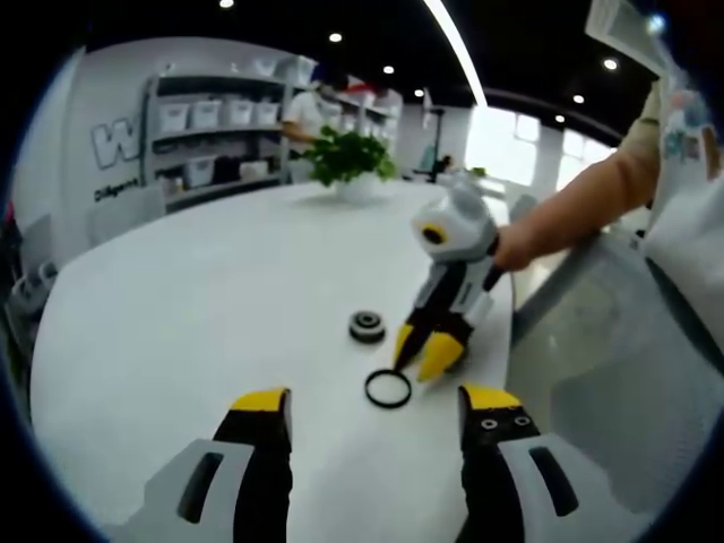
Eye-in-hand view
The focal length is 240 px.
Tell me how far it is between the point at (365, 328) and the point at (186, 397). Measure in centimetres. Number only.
21.5
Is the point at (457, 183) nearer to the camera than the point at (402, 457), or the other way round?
point at (402, 457)
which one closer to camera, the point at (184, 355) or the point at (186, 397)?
point at (186, 397)
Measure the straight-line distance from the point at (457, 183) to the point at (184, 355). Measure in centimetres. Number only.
35.1
